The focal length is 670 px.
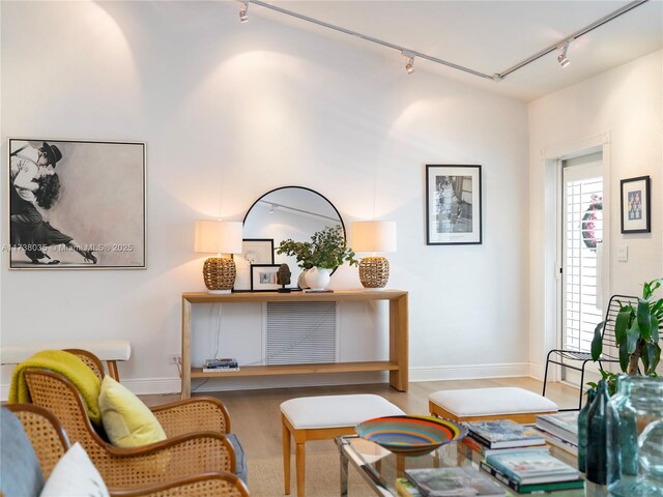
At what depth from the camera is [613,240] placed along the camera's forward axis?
485cm

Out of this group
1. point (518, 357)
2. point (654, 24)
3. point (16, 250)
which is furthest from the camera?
point (518, 357)

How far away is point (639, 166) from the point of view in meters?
4.61

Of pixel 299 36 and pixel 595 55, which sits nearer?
pixel 595 55

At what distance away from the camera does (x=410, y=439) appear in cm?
239

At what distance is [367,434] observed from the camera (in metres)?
2.42

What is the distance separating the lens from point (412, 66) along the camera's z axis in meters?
5.66

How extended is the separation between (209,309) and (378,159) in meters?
1.93

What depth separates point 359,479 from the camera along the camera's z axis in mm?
3354

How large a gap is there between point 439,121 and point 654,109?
6.26 ft

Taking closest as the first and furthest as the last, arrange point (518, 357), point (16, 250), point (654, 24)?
point (654, 24), point (16, 250), point (518, 357)

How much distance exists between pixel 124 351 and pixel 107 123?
1815mm

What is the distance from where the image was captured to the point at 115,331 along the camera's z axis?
5.32 metres

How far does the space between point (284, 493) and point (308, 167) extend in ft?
10.2

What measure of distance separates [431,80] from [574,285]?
7.13ft

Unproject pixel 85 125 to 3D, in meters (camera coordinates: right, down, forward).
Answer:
(-1.95, -0.98, 5.29)

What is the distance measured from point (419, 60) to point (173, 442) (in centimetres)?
437

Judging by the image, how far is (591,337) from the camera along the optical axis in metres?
5.43

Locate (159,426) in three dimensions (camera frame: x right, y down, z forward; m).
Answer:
(-0.63, 0.65, 2.44)

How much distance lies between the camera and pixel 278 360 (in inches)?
221

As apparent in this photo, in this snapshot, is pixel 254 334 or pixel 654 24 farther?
pixel 254 334

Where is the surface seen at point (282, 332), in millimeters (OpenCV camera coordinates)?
(-414, 711, 5609)
